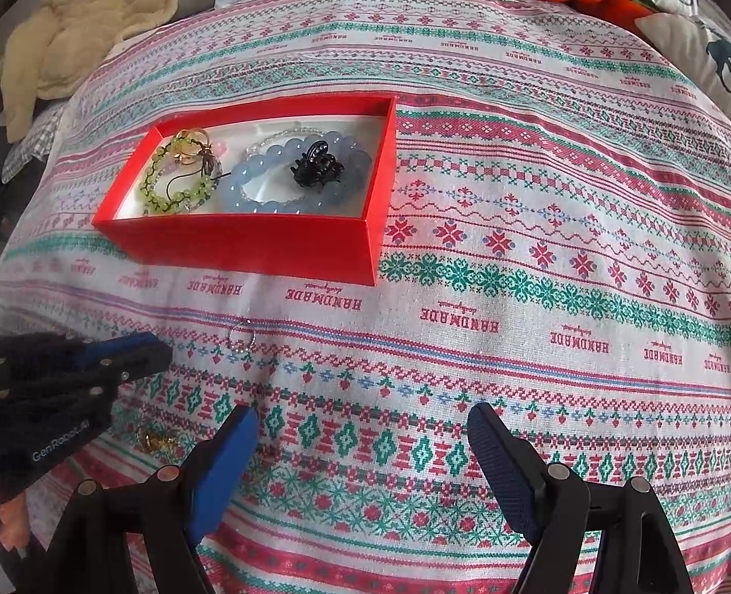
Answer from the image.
Measured from the camera, pixel 629,317 is 14.3 cm away.
The camera sees pixel 405,350 at a depth of 15.0 cm.
The distance between the lens and pixel 347,146 is 15.1 cm.
